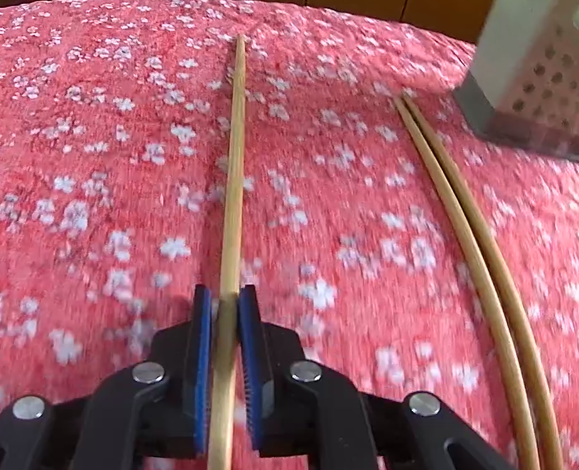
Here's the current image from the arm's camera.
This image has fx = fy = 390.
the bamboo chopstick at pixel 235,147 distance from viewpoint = 17.0 cm
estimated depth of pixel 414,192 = 18.1 cm
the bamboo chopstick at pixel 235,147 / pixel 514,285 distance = 14.3 cm
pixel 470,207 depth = 17.8 cm
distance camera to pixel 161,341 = 9.0 cm
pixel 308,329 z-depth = 13.2 cm
